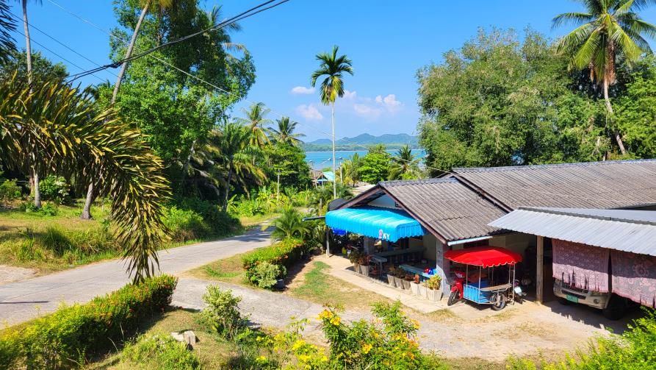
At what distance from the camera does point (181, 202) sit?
2720 centimetres

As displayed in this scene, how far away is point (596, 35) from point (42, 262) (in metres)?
36.7

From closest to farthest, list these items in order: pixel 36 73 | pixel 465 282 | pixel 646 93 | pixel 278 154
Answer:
1. pixel 36 73
2. pixel 465 282
3. pixel 646 93
4. pixel 278 154

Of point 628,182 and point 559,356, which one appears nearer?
point 559,356

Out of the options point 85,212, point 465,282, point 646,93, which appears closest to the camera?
point 465,282

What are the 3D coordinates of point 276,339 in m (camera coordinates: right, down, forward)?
(-0.96, 2.87, 7.73)

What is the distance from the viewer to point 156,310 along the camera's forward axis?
421 inches

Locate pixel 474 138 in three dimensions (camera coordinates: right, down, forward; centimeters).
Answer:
(1136, -358, 3209)

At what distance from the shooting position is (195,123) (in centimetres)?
2519

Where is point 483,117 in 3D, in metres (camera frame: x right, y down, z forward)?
(11.55, -5.01, 30.77)

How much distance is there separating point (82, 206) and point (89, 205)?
743cm

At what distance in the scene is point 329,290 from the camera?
15.9 metres

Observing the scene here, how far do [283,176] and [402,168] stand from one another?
15.8 m

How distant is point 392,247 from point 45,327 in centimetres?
1509

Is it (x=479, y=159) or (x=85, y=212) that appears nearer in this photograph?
(x=85, y=212)

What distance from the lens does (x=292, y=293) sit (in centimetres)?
1545

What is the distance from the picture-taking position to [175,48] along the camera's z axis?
26688 millimetres

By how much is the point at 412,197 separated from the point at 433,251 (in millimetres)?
4406

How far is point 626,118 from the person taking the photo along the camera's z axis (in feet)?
100

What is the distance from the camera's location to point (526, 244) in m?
17.0

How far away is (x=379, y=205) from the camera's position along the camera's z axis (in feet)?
60.8

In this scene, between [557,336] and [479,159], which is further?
[479,159]

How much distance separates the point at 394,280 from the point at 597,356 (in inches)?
398
